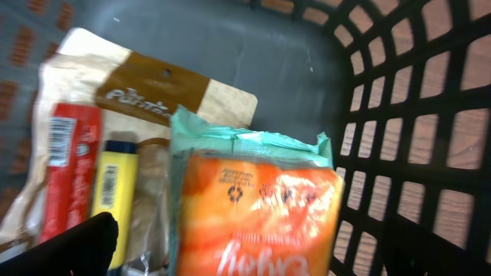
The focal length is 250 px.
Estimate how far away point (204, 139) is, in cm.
10.7
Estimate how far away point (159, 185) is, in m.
0.189
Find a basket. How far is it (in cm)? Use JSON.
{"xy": [362, 73], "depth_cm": 19.5}
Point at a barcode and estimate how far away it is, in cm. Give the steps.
Location: (62, 125)
Opposite edges: (60, 166), (63, 118)
Span in pixels = √((63 − 60)² + (166 − 118)²) = 48 px
Real span ≈ 3.2 cm
Distance = focal length × real span ÷ span in pixels = 250 × 3.2 ÷ 48 = 16.7 cm
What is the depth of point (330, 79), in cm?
22.0
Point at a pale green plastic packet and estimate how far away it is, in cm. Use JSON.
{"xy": [196, 134], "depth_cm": 11.0}
